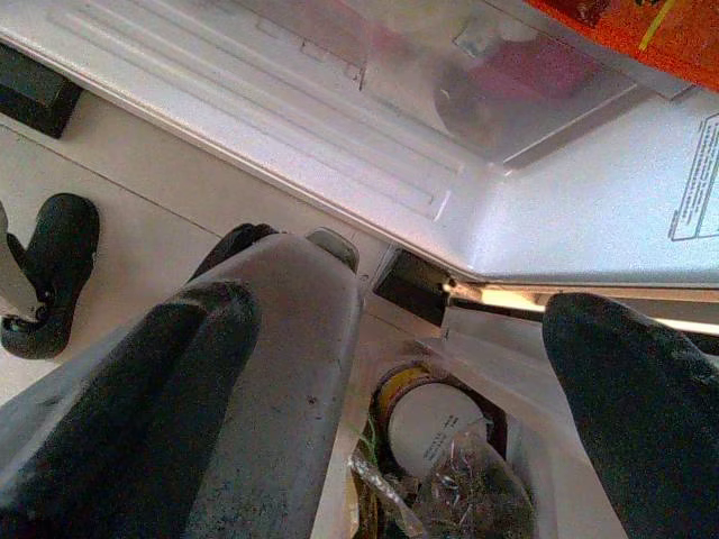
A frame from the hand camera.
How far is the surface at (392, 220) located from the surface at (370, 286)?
141mm
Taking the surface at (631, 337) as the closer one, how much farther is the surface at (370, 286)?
531mm
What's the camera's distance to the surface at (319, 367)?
132mm
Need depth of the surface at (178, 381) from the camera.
67mm
